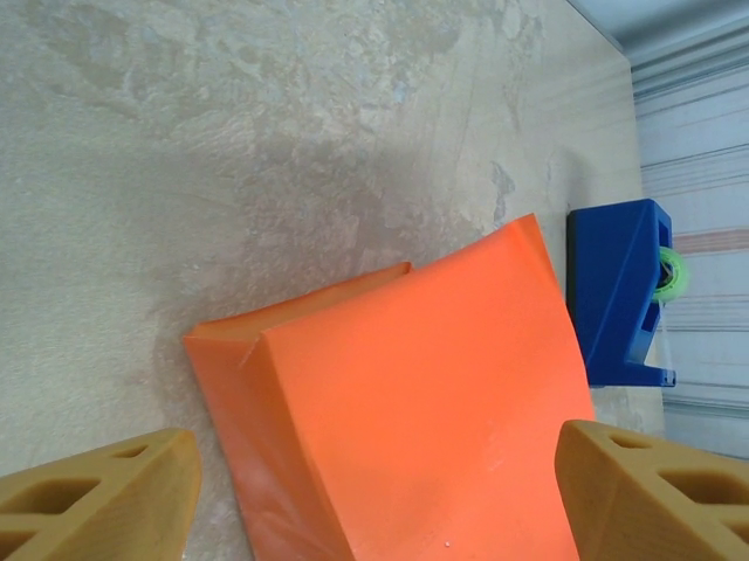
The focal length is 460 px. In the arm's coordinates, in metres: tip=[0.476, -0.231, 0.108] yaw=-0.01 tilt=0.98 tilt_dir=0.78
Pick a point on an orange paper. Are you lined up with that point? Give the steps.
Orange paper: at (389, 415)
Spot straight below the gripper: (298, 429)
Offset right in the picture ≈ 0.029 m
Offset up in the picture ≈ 0.001 m
Picture right, in the arm's axes = (cos(yaw), sin(yaw)) = (cos(-0.01), sin(-0.01)) = (1.000, -0.010)
Picture up, in the arm's axes = (-sin(yaw), cos(yaw)) = (0.010, 1.000)
Move = offset right × picture right + offset up × picture up = 0.029 × (1.000, -0.010) + 0.001 × (0.010, 1.000) = (0.029, 0.001) m
Goal = tip + move = (0.476, -0.231) + (0.029, 0.001) = (0.505, -0.230) m
Length of the move = √(0.029² + 0.001²) = 0.029 m
Lined up (within 0.02 m)? 0.029 ≥ 0.02, so no
